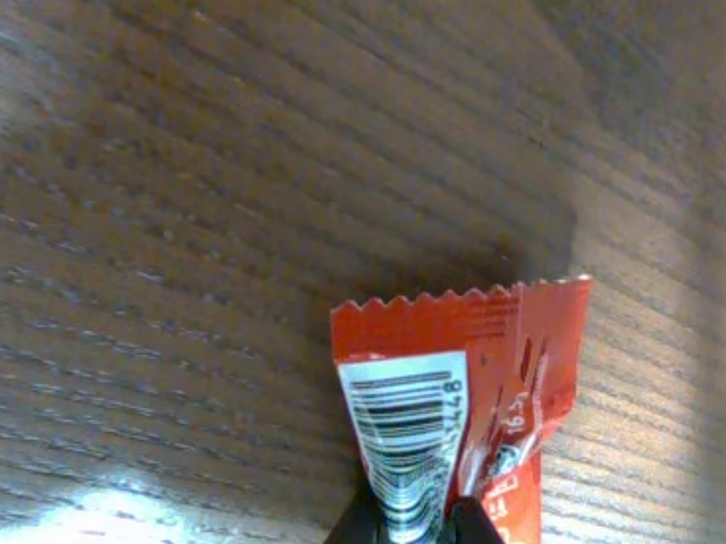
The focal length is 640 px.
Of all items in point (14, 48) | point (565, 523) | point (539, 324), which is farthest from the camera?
point (565, 523)

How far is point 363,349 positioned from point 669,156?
1.96 inches

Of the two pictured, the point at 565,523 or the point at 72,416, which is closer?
the point at 72,416

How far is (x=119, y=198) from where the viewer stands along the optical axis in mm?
67

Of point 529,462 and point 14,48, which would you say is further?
point 529,462

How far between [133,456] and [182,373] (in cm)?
1.2

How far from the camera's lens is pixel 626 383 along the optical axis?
10.0cm

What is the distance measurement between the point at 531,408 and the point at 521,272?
1.9 centimetres

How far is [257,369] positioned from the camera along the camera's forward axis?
0.079 metres

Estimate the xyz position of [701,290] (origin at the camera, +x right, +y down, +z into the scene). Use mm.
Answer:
(54, 3, 97)

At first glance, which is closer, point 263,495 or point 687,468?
point 263,495

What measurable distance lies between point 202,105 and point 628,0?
0.051 metres

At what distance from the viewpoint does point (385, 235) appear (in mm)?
77

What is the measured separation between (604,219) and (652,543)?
0.245 ft

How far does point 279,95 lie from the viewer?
68 mm

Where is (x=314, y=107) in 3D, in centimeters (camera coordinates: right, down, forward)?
(-0.5, -1.7, 6.9)

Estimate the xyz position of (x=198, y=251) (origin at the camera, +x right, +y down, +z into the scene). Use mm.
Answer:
(-18, -2, 71)

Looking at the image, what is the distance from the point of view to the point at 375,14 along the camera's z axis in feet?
0.221

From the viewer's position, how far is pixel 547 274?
0.087m

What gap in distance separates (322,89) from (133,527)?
59mm

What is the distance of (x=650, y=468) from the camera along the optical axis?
11.1 centimetres

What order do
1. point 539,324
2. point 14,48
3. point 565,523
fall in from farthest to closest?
point 565,523 > point 539,324 > point 14,48

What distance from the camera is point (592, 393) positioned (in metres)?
0.099
